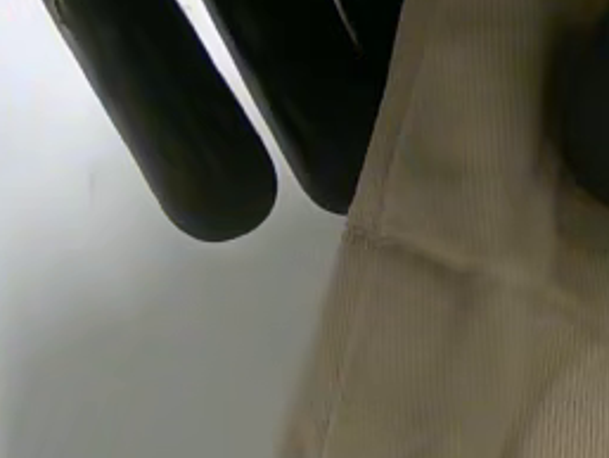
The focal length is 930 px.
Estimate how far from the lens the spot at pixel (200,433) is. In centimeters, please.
15.4cm
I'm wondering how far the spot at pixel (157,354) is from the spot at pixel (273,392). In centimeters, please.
2.4cm
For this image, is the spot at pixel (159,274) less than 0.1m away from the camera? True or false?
false
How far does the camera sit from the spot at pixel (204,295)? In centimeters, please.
17.8cm
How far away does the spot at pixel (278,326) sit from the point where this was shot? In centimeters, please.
16.8cm
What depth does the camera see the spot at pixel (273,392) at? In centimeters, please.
15.7cm
